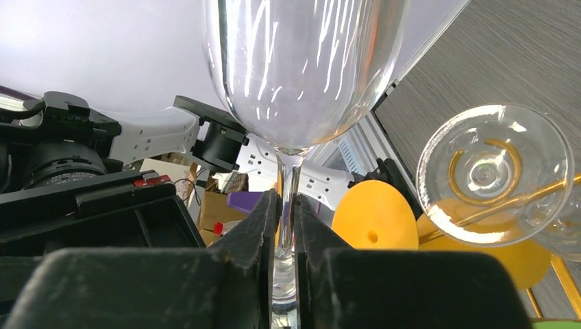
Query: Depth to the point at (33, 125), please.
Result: 23.8 cm
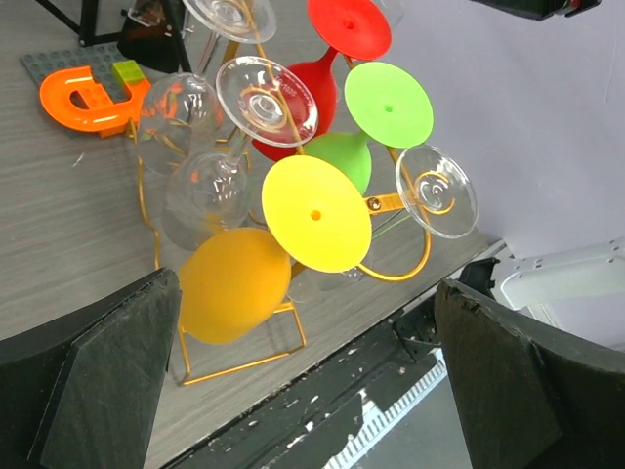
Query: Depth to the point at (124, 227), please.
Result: 52.9 cm
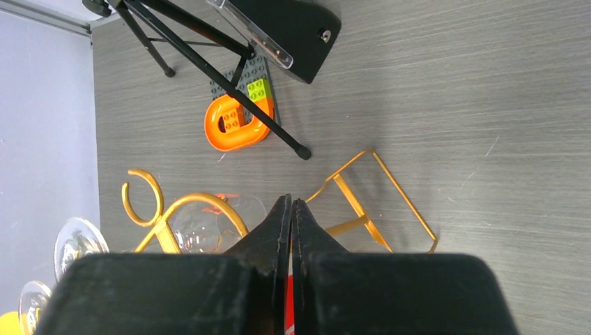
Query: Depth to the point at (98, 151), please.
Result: 77.1 cm
